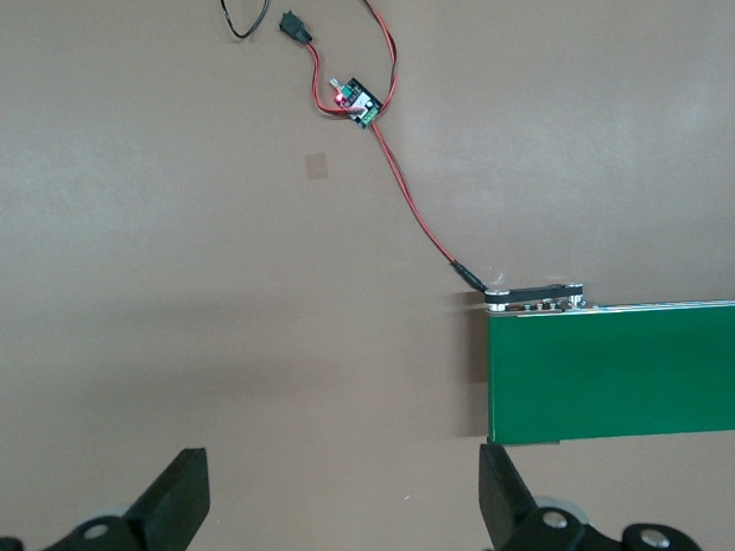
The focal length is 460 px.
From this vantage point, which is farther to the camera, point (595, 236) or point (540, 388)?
point (595, 236)

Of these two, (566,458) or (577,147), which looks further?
(566,458)

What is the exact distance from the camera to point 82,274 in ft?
1.83

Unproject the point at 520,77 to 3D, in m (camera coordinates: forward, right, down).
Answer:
(0.540, 0.181, -0.233)

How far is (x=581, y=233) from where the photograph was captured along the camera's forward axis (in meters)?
0.56

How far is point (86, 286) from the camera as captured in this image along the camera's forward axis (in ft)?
1.84

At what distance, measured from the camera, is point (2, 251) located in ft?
1.81

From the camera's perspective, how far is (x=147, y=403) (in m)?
0.58

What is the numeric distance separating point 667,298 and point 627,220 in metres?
0.12

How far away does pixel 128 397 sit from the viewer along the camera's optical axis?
57.5cm

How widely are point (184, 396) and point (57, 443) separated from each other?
17.4 centimetres

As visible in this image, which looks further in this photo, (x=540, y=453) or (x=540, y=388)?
(x=540, y=453)

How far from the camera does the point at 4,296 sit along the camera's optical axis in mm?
559

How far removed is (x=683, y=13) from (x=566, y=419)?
49.3cm

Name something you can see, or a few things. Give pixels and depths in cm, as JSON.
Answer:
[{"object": "small controller board", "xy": [358, 102], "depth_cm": 53.0}]

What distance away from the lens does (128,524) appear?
11.0 cm

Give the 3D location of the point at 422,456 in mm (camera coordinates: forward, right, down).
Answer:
(590, 71, 235)

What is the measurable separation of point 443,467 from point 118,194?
1.729ft
